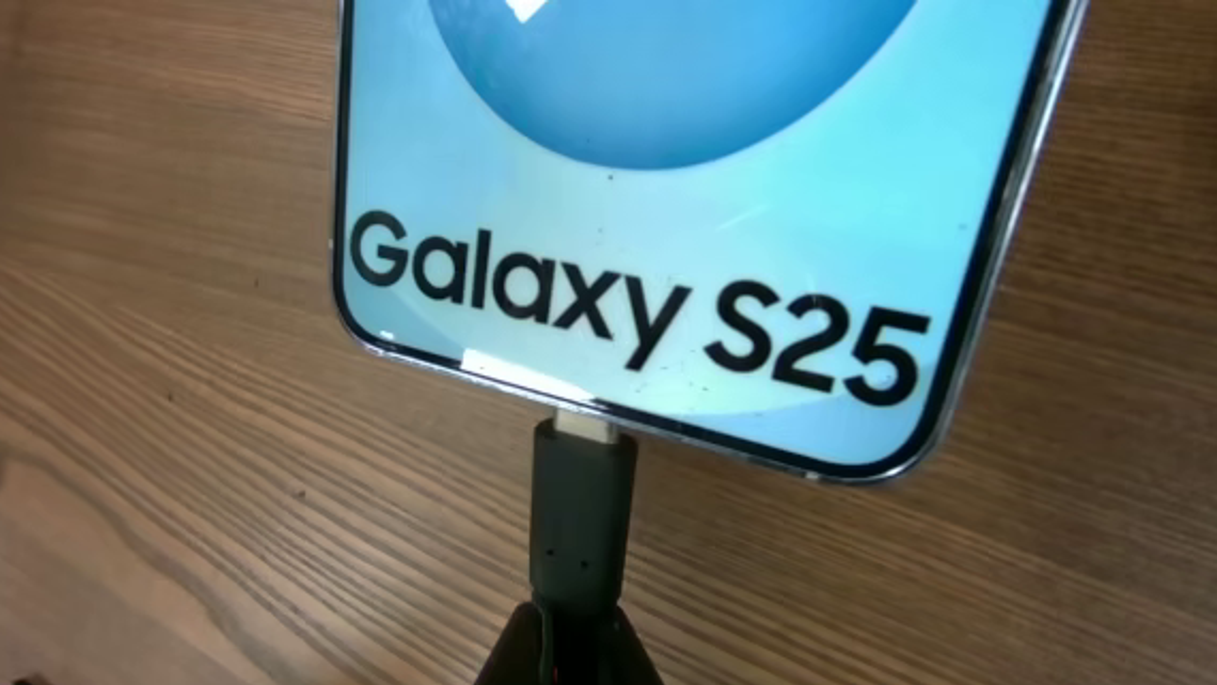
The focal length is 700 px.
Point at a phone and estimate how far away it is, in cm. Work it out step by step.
Position in the image: (680, 193)
Edge pixels: (334, 241), (1008, 241)
Span in pixels = 1008 - 334 = 674 px
Physical span: about 6.8 cm
Depth = focal length * physical span / span in pixels = 700 * 6.8 / 674 = 7.1 cm
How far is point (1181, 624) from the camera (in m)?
0.192
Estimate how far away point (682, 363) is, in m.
0.068
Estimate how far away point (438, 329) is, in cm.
7.9
